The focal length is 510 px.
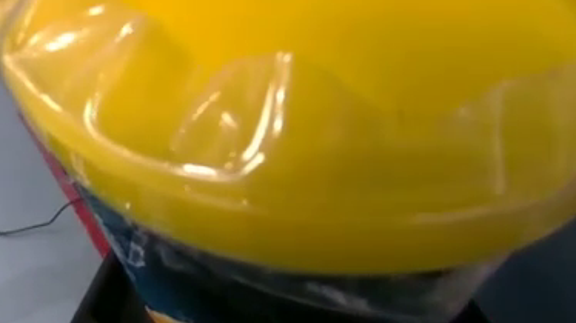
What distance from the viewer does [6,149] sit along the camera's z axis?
137.2 centimetres

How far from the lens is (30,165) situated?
134.7cm

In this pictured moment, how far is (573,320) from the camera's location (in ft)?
0.92

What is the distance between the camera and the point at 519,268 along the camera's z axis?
0.29 meters

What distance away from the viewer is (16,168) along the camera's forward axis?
1342mm

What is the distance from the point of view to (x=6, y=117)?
1435 mm
